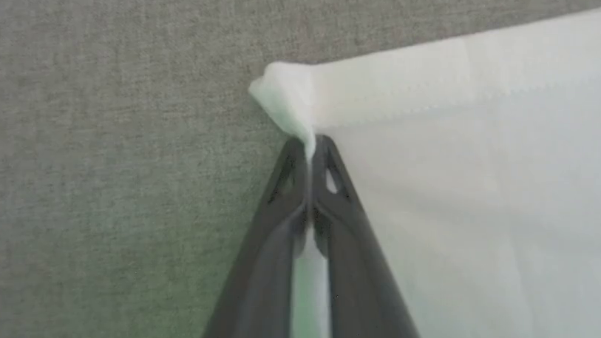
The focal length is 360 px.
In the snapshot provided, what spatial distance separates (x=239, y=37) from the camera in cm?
9.8

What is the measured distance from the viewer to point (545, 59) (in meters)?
0.097

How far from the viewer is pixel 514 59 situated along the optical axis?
0.097 metres

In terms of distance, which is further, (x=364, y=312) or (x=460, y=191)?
(x=460, y=191)

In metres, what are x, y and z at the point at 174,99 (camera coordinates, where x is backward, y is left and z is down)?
(-0.098, 0.035, -0.019)

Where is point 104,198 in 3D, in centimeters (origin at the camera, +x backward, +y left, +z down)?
(-9.8, 5.2, 0.8)

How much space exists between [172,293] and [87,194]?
0.114ft

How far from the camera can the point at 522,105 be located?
0.323 feet

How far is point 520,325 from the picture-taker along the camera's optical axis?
0.099 meters

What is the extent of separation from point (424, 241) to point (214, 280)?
56 millimetres

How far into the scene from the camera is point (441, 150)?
100 millimetres

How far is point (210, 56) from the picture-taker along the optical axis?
9.8cm

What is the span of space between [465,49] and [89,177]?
107 mm

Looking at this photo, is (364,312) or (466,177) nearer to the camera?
(364,312)

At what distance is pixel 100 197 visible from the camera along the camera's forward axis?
0.098 m

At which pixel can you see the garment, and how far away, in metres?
(286,95), 0.096 metres

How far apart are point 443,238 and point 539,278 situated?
2.7 centimetres
